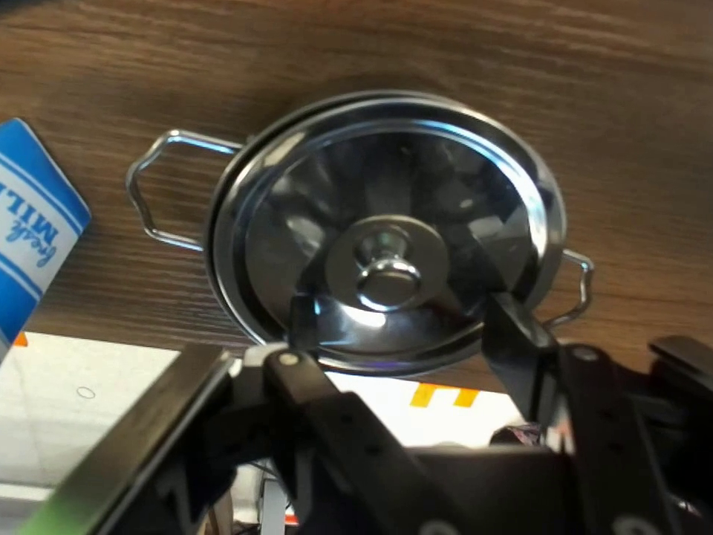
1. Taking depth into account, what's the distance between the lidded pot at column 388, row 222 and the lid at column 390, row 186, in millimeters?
11 millimeters
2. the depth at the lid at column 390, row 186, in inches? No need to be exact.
6 inches
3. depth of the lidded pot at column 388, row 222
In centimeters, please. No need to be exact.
17 centimeters
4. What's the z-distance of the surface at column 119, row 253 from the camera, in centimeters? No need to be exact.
20 centimeters
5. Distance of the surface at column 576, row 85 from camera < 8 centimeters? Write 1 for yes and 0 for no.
0
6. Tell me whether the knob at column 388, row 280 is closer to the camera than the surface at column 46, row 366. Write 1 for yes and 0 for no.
1
